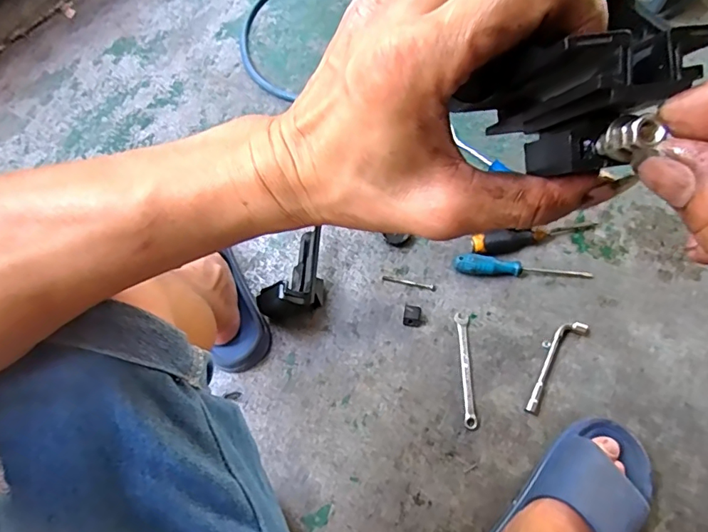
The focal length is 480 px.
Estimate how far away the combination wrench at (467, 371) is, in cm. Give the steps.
Edge pixels: (461, 313), (470, 430)
Real size across the view ≈ 16.3 cm
Size in pixels = √((470 − 461)² + (430 − 313)²) = 117 px
Distance = focal length × real size ÷ size in pixels = 480 × 16.3 ÷ 117 = 66.9 cm
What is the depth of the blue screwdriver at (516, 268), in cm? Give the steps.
Edge pixels: (455, 269), (591, 273)
Real size across the view ≈ 19.9 cm
Size in pixels = √((591 − 455)² + (273 − 269)²) = 136 px
Distance = focal length × real size ÷ size in pixels = 480 × 19.9 ÷ 136 = 70.2 cm
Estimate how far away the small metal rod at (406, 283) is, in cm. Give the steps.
Edge pixels: (382, 277), (436, 288)
Real size across the view ≈ 8.3 cm
Size in pixels = √((436 − 382)² + (288 − 277)²) = 55 px
Distance = focal length × real size ÷ size in pixels = 480 × 8.3 ÷ 55 = 72.4 cm
